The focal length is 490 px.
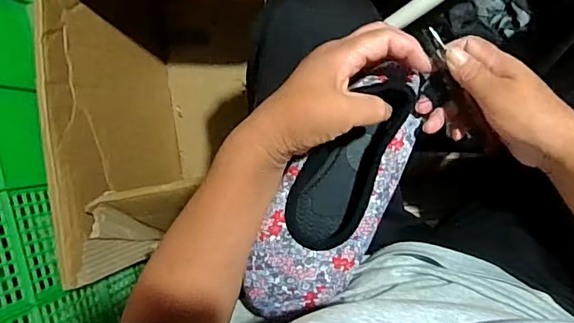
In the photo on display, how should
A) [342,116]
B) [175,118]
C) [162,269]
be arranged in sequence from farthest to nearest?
[175,118] > [162,269] > [342,116]

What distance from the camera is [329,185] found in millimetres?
449

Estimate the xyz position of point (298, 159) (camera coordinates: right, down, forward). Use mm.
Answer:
(10, -2, 432)

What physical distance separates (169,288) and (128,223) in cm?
39.9

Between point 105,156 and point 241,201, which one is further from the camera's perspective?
point 105,156

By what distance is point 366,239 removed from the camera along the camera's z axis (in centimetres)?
43.9

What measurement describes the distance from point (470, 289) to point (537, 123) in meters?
0.156

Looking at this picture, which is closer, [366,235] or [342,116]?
[342,116]

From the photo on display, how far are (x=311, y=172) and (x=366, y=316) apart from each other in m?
0.145

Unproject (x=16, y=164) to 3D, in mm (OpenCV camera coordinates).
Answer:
(-362, 5, 716)

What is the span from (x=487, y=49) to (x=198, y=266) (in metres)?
0.290

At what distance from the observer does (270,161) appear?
39.3cm

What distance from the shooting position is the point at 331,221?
17.61 inches

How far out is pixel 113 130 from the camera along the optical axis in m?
0.788

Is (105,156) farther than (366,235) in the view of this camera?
Yes

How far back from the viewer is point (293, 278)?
42.4 cm

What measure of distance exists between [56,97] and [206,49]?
32.0 centimetres

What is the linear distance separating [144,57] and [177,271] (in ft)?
1.828

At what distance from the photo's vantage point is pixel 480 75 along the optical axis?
14.78 inches

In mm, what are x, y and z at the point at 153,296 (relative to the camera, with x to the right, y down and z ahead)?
(-104, 106, 400)

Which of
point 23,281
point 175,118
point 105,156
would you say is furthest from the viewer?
point 175,118

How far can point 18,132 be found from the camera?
28.73 inches

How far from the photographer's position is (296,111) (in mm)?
369
